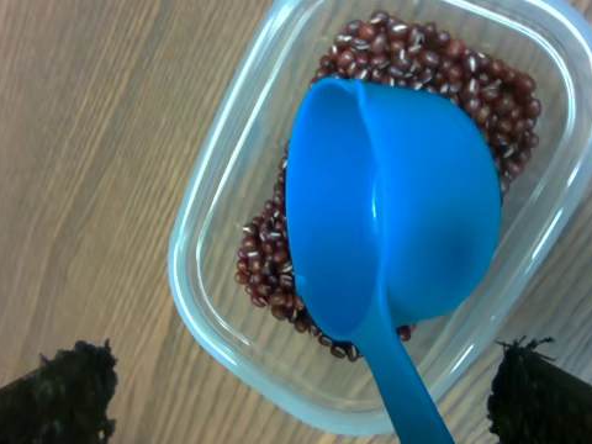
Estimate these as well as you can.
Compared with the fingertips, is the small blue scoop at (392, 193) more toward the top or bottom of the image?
Top

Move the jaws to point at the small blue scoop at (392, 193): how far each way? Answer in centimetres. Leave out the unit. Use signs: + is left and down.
[-2, -3]

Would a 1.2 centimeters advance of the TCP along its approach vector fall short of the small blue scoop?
Yes

